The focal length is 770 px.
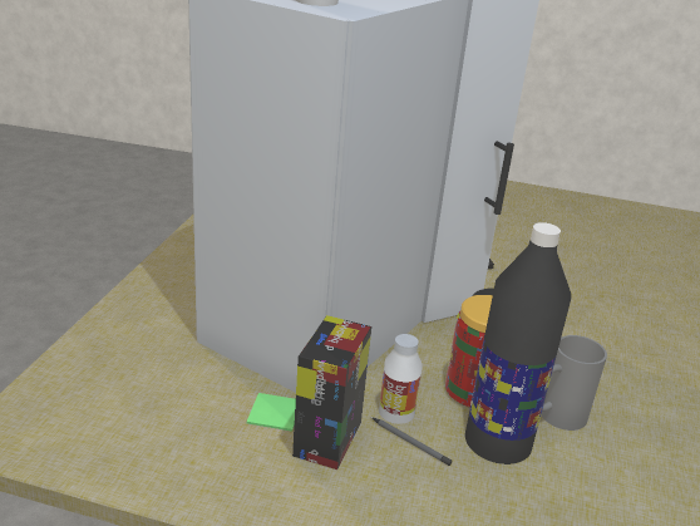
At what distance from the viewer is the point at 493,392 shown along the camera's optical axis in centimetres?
93.1

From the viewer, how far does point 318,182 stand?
2.958ft

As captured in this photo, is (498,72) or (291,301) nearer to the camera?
(291,301)

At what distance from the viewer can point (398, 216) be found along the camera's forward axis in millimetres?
1046

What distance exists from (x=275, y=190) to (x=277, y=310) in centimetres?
17.2

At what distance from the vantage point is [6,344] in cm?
243.3

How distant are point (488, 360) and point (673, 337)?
49.8cm

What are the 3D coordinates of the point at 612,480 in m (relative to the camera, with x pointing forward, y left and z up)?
(0.963, -0.329, -0.271)

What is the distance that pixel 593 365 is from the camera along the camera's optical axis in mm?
990

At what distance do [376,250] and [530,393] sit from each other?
270mm

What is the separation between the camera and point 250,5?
0.863 meters

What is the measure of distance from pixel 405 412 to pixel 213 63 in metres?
0.506

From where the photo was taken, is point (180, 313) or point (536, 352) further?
point (180, 313)

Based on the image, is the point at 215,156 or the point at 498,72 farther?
the point at 498,72

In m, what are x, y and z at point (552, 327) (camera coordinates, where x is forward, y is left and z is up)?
(0.877, -0.230, -0.073)

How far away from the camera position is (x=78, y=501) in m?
0.872

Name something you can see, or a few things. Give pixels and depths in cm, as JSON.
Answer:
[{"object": "pen", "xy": [413, 441], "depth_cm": 98.6}, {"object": "tile", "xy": [272, 412], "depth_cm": 101.7}, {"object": "mug", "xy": [573, 382], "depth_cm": 100.3}, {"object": "box", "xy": [330, 391], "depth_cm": 88.6}]

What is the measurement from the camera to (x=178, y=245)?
140.8cm
